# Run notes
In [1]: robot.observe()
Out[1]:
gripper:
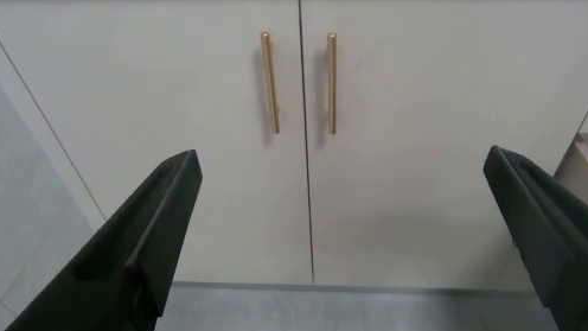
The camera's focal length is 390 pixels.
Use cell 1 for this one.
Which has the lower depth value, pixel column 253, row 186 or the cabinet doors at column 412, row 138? The cabinet doors at column 412, row 138.
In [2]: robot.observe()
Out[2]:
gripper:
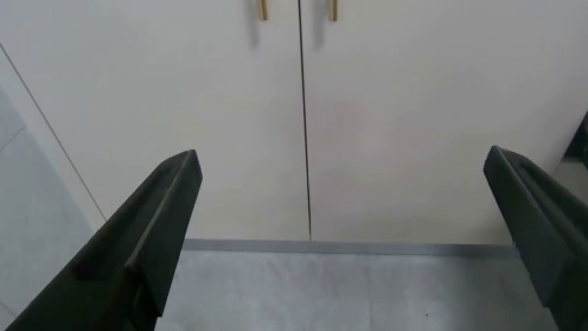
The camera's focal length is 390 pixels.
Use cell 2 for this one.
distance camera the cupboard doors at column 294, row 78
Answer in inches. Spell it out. Twenty-one inches.
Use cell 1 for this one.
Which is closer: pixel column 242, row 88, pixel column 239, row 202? Pixel column 242, row 88.
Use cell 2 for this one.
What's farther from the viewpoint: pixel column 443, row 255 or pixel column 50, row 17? Pixel column 443, row 255.
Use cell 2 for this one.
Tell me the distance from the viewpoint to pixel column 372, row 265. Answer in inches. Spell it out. Thirty-two inches.
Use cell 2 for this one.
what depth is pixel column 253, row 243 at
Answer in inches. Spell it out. Thirty-three inches.
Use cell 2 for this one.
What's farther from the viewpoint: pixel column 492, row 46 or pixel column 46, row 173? Pixel column 46, row 173.
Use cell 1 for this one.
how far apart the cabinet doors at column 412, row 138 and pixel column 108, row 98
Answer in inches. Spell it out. Eighteen inches.
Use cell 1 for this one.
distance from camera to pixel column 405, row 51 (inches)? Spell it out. Nineteen inches.
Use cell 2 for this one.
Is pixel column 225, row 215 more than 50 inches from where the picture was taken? No.
